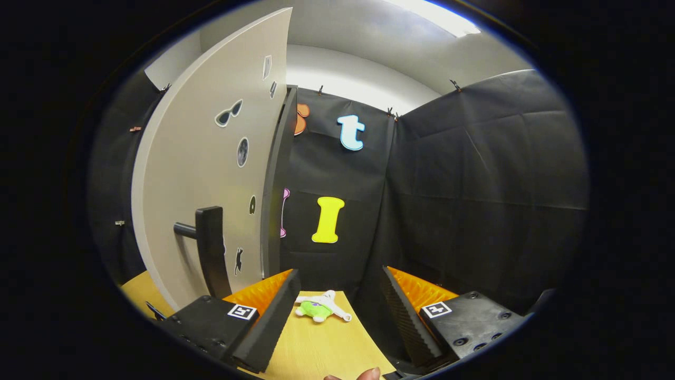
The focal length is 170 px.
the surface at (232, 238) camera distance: 198 mm
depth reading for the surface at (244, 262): 247 mm
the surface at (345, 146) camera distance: 1034 mm
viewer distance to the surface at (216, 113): 106 mm
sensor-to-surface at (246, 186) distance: 249 mm
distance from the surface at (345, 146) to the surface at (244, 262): 947 mm
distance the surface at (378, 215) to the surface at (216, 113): 1175 mm
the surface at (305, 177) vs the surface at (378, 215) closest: the surface at (305, 177)
